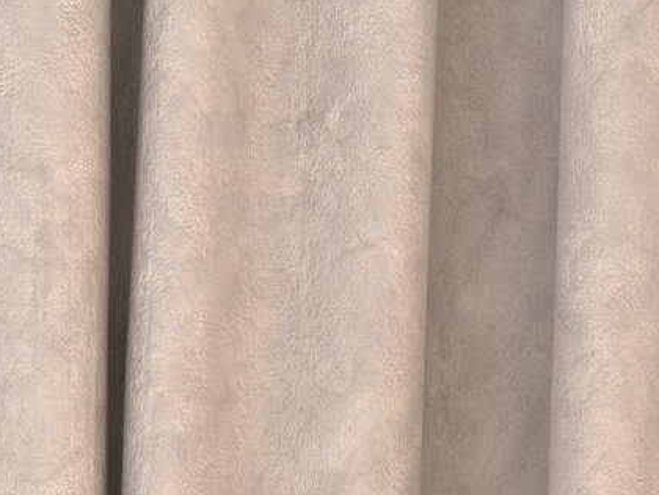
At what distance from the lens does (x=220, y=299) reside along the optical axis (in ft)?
1.97

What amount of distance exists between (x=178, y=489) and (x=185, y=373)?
0.05 metres

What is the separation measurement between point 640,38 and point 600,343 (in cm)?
13

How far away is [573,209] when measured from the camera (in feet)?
1.94

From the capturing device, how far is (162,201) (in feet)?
1.92

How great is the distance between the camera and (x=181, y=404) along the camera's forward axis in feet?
1.91

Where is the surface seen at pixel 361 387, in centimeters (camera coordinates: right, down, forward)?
(1, 6, 61)

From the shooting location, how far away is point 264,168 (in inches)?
24.5

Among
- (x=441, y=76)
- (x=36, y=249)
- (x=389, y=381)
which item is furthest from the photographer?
(x=441, y=76)

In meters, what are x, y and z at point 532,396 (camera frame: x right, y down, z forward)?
(0.10, 0.07, 0.68)

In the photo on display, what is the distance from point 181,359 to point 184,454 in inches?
1.6

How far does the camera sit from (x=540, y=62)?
2.24 ft

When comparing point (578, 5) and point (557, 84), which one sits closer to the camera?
point (578, 5)

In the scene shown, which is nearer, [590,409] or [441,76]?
[590,409]

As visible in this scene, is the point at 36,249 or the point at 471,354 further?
the point at 471,354

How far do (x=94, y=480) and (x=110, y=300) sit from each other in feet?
0.32

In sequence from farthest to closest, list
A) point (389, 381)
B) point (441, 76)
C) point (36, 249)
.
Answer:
point (441, 76) > point (389, 381) > point (36, 249)

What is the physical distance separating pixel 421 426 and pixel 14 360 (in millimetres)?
183

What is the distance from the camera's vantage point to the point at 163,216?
0.58 meters

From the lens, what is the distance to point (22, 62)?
1.86ft

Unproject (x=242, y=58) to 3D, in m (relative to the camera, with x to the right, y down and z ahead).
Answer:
(-0.04, -0.08, 0.62)

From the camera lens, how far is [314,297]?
0.62 m

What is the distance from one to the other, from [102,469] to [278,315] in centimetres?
10
